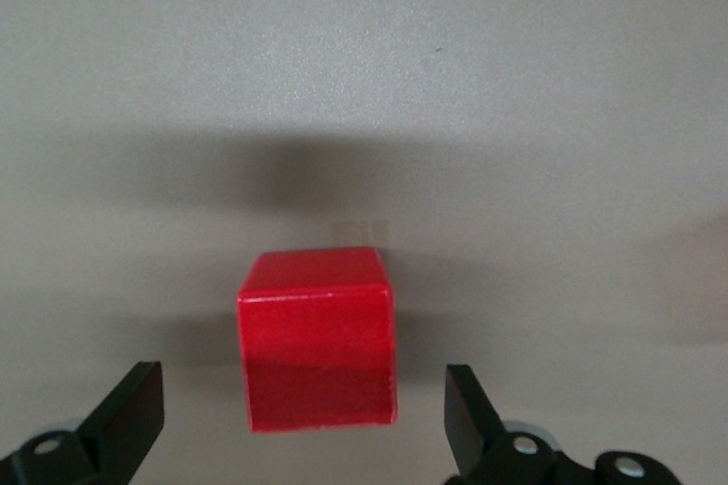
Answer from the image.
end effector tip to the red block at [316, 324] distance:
2 centimeters
